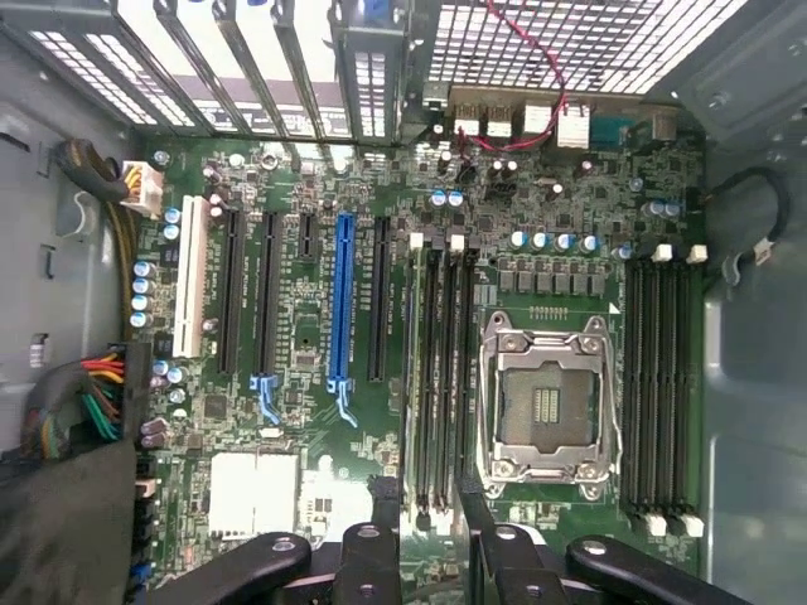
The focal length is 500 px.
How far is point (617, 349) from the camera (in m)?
0.283
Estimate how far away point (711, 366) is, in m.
0.281
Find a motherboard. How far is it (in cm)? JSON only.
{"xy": [424, 314], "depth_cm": 27.8}
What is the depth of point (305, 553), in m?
0.095
